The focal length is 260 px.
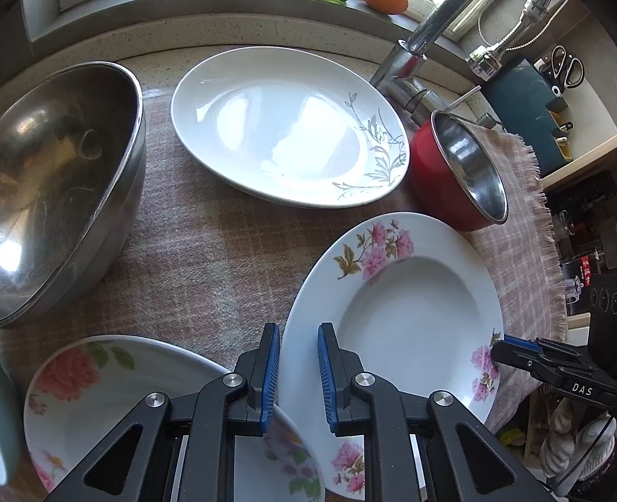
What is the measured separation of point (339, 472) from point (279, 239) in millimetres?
147

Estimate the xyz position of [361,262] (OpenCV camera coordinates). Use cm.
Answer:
(3.0, 0.6, 14.6)

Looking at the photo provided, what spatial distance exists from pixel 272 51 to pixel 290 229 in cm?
17.4

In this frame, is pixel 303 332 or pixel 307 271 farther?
pixel 307 271

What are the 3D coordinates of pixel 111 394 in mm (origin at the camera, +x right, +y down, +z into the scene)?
(-101, 72, 87)

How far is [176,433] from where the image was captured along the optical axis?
0.058m

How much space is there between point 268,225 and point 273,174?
37mm

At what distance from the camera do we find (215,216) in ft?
0.484

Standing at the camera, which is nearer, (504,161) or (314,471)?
(314,471)

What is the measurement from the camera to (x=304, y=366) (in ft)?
0.387

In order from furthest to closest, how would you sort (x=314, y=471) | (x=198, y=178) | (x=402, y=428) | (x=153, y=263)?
1. (x=198, y=178)
2. (x=153, y=263)
3. (x=314, y=471)
4. (x=402, y=428)

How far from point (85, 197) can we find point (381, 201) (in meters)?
0.198

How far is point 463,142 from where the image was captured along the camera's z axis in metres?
0.207

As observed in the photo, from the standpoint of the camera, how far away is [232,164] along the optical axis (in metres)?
0.156

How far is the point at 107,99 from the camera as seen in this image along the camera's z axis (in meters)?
0.087

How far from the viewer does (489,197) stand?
0.671ft

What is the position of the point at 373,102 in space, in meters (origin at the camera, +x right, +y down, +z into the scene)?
(0.061, -0.138, 0.206)

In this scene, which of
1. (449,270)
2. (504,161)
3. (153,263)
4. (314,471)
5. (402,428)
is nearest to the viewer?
(402,428)

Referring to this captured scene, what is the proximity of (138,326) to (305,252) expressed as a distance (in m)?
0.110

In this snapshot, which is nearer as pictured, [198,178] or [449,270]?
[198,178]

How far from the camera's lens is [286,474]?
9.5 centimetres

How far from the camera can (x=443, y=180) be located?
164 millimetres

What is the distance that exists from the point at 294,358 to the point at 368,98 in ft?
0.738
